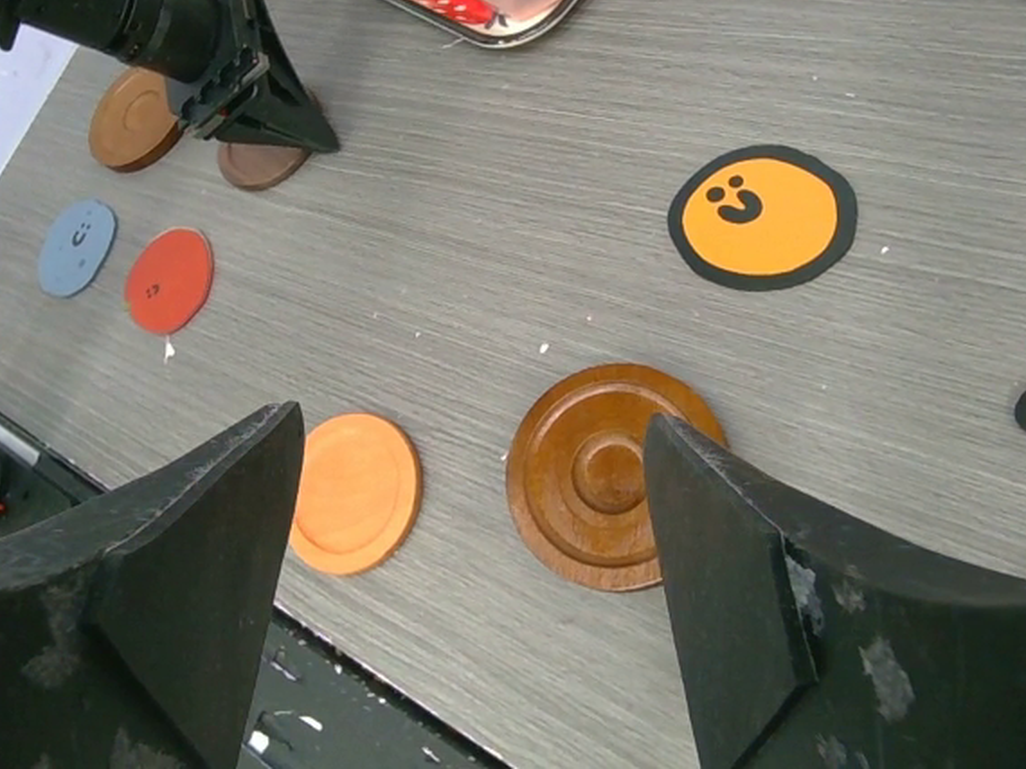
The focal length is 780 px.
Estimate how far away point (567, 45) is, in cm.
48.9
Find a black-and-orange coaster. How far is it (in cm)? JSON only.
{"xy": [762, 215], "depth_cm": 39.6}
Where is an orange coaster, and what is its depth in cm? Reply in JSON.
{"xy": [353, 490], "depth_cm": 43.3}
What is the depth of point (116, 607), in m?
0.076
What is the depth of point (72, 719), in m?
0.069
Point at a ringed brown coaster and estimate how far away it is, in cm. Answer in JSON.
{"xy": [596, 472], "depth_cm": 38.0}
